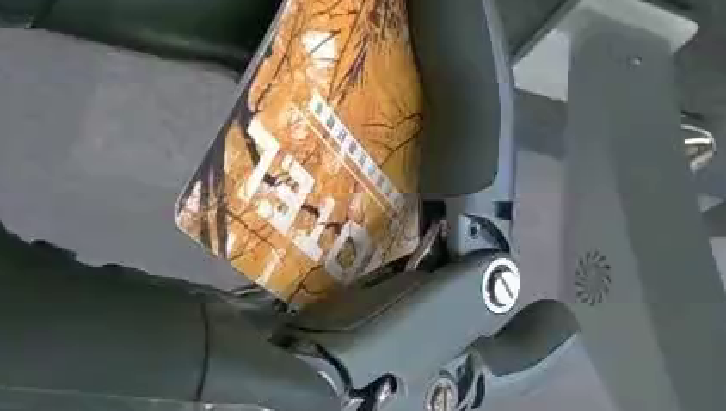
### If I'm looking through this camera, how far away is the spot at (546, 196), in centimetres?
207.6 cm

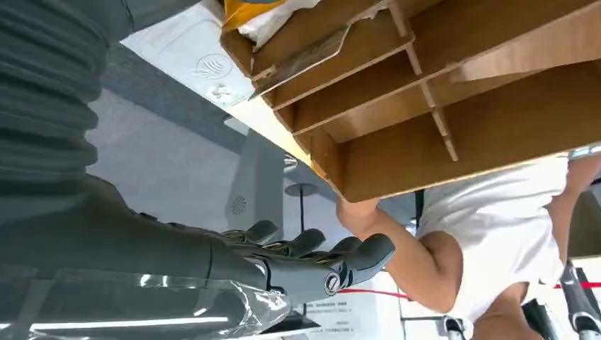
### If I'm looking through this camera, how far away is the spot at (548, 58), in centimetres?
18.3 cm

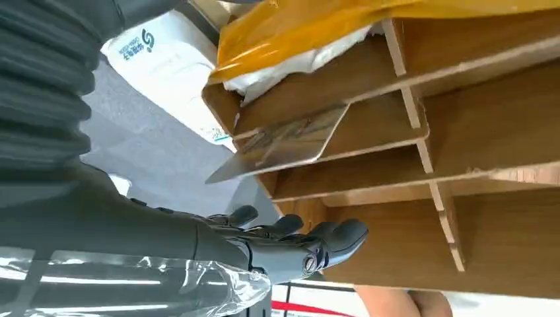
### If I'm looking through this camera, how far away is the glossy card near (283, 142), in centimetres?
12.2 cm

